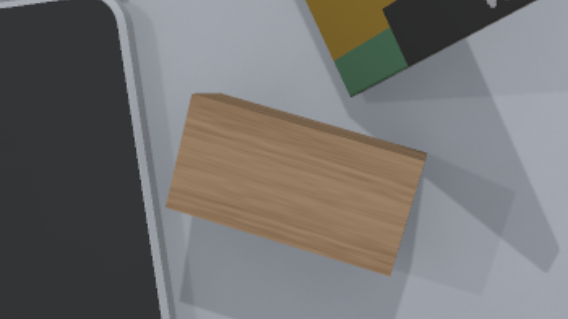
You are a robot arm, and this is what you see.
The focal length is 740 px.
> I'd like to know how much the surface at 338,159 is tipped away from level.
Approximately 0°.
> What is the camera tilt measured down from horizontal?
Approximately 76°.
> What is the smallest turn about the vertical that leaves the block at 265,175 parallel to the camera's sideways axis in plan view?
Approximately 15°.
